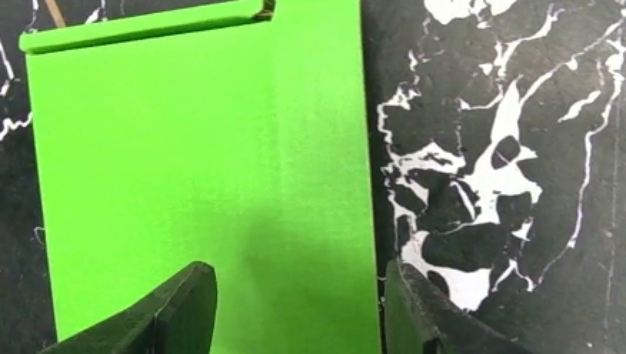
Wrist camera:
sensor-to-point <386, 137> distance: 0.183 meters
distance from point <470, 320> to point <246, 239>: 0.086 meters
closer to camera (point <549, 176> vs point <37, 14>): point <549, 176>
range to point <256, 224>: 0.173 meters
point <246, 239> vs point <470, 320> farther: point <246, 239>
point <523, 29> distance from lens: 0.168 meters
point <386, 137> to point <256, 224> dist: 0.046 meters
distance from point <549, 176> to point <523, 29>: 0.041 meters
